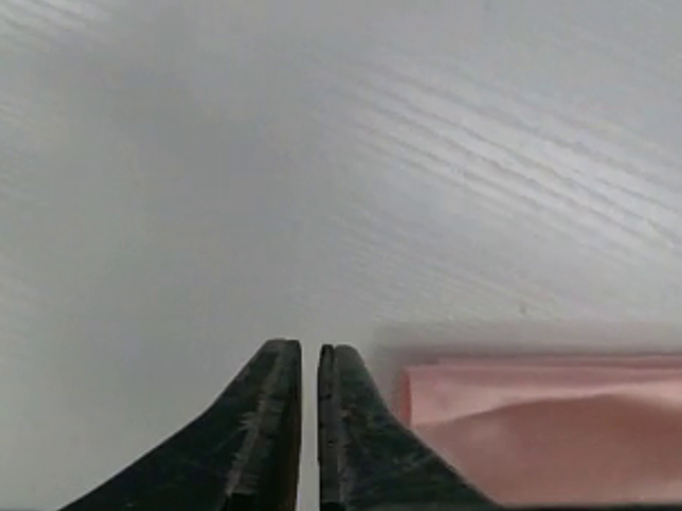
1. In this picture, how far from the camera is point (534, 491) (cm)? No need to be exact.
31
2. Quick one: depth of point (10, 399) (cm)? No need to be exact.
27
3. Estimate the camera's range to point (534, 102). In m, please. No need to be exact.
0.29
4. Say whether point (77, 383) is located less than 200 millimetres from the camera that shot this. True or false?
False.
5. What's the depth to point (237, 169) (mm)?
269
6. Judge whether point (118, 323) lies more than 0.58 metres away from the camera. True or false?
False.
